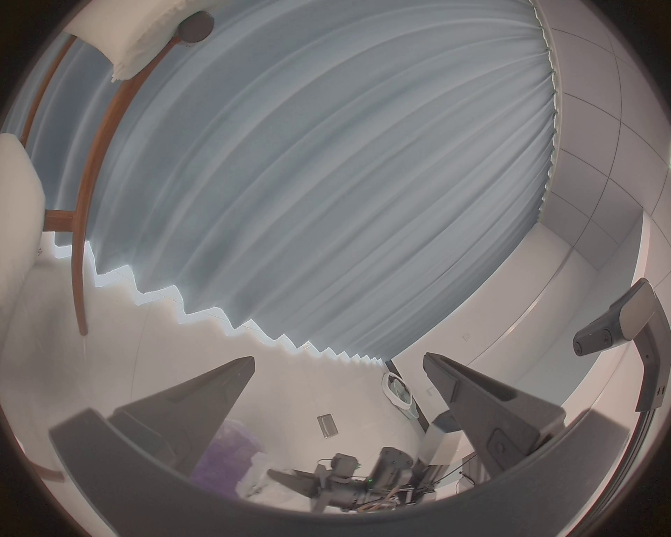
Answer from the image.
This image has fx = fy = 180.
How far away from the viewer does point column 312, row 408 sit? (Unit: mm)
764
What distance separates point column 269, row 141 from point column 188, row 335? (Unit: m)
0.699
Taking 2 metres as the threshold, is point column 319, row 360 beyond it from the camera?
No.
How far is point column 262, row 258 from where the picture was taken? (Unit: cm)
65.3
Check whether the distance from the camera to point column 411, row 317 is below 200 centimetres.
Yes.
